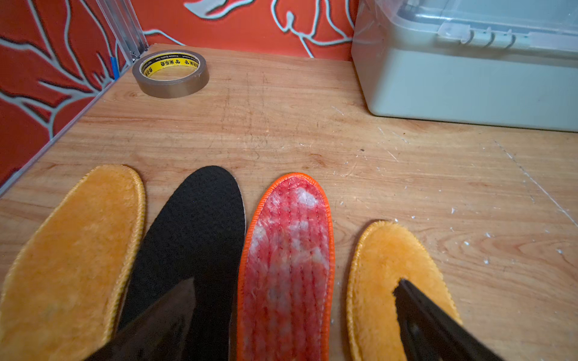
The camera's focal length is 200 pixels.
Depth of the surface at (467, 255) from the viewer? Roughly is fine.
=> 18 cm
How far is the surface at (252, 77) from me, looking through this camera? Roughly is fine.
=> 33 cm
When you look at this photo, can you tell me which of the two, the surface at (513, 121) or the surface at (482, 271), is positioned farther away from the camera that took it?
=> the surface at (513, 121)
